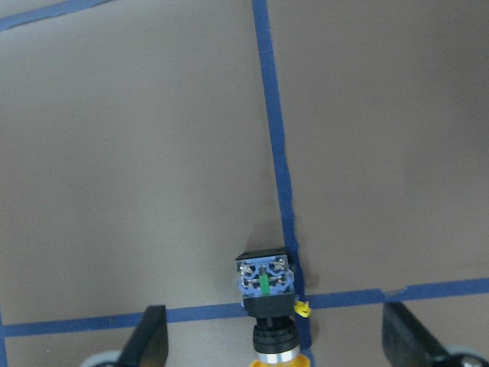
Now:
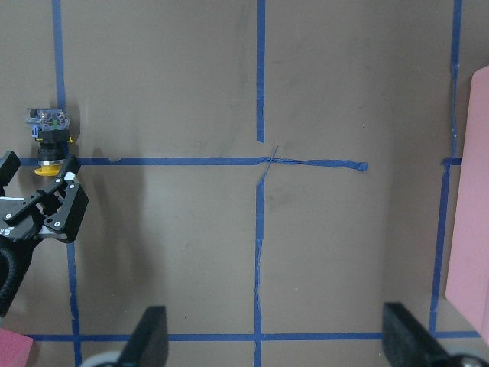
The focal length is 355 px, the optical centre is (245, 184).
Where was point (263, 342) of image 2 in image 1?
out of view
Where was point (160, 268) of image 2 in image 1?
out of view
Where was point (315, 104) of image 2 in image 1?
out of view
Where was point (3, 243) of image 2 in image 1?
moved
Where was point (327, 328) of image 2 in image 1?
out of view
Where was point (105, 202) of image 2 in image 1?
out of view
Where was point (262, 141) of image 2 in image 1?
out of view
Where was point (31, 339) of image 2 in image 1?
out of view
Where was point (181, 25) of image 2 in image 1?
out of view
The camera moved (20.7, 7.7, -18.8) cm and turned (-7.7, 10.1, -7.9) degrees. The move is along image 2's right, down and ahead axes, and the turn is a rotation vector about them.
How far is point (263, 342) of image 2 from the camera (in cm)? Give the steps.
Match in image 1: out of view, so can't triangulate
Estimated depth: about 47.6 cm
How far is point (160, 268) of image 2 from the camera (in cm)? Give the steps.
Match in image 1: out of view, so can't triangulate
Estimated depth: about 45.9 cm
